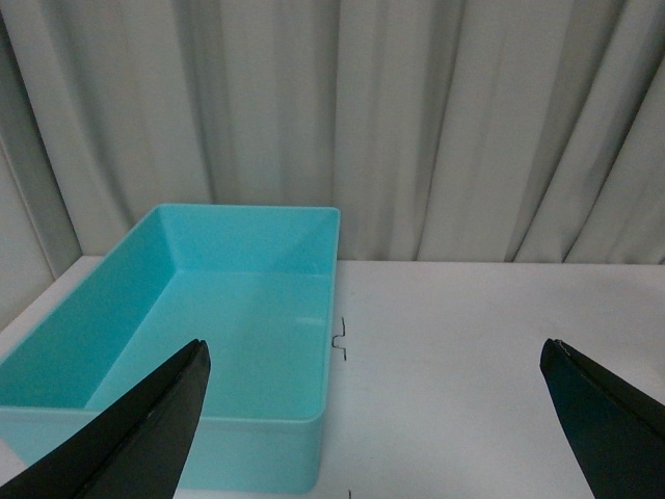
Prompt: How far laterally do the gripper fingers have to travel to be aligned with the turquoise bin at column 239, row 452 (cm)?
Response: About 7.2 cm to the left.

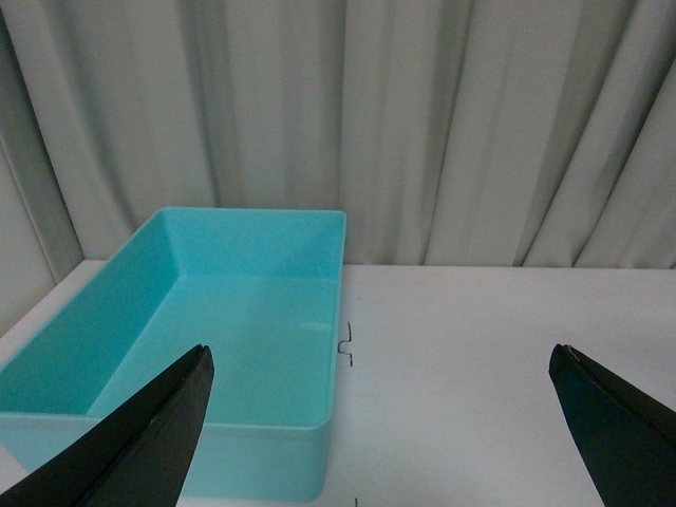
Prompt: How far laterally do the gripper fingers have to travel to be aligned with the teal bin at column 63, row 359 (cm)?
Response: About 24.8 cm to the left.

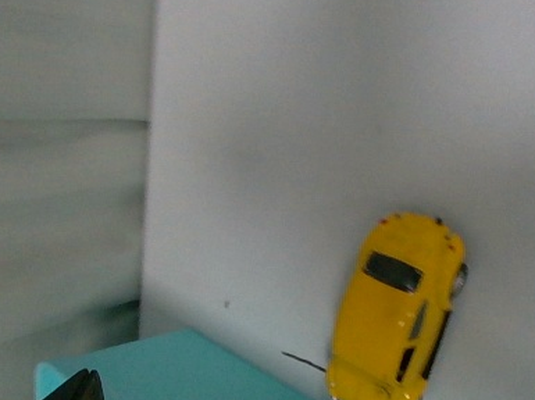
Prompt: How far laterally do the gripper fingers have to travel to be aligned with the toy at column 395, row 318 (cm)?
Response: About 4.6 cm to the right.

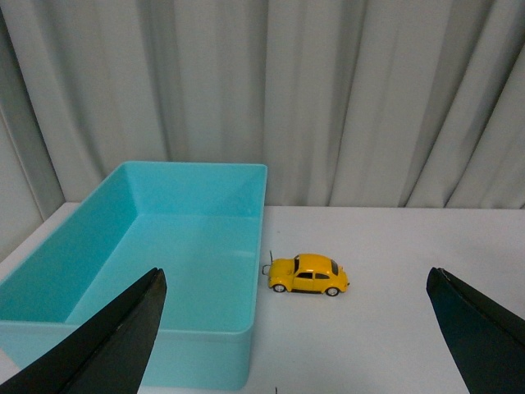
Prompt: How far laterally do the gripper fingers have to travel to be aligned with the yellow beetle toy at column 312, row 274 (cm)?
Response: About 5.5 cm to the right.

